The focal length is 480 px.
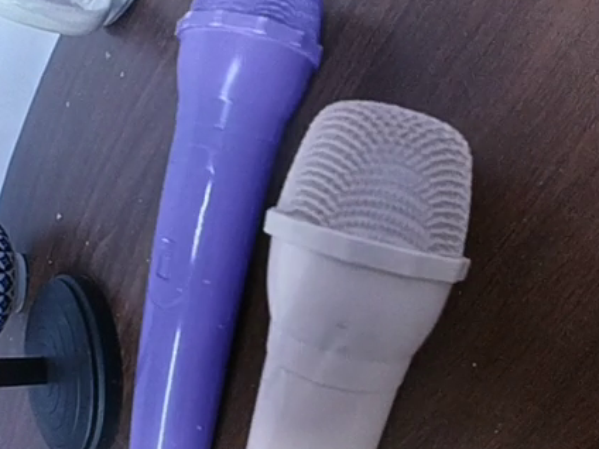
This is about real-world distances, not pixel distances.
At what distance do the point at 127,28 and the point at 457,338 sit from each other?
10.52 inches

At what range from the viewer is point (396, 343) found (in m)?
0.105

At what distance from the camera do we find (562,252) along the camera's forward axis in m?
0.108

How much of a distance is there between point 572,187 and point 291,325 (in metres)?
0.079

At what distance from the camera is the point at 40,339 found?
0.257 m

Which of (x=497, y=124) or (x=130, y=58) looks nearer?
(x=497, y=124)

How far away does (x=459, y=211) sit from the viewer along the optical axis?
0.106 m

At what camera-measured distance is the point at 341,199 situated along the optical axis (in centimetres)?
10.4

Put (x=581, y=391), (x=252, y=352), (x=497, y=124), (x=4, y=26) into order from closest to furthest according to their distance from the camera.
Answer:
(x=581, y=391) → (x=497, y=124) → (x=252, y=352) → (x=4, y=26)

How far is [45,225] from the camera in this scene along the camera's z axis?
1.027 ft

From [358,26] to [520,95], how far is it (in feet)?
0.217

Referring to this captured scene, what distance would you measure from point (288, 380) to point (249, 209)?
59 millimetres

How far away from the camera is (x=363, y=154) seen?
0.105 meters

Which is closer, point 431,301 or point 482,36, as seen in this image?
point 431,301

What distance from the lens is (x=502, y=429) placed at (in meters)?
0.110

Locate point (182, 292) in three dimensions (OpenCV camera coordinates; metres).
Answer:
(-0.037, 0.021, 0.147)

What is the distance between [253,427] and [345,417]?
0.026 m

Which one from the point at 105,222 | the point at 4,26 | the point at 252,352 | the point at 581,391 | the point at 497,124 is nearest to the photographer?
the point at 581,391

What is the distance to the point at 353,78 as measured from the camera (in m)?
0.158

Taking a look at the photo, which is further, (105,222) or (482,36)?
(105,222)

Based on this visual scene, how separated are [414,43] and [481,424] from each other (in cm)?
11.6

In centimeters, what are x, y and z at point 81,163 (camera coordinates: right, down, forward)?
(-14.0, -4.1, 28.6)

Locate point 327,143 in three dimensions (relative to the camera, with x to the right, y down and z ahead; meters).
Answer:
(0.006, -0.018, 0.108)
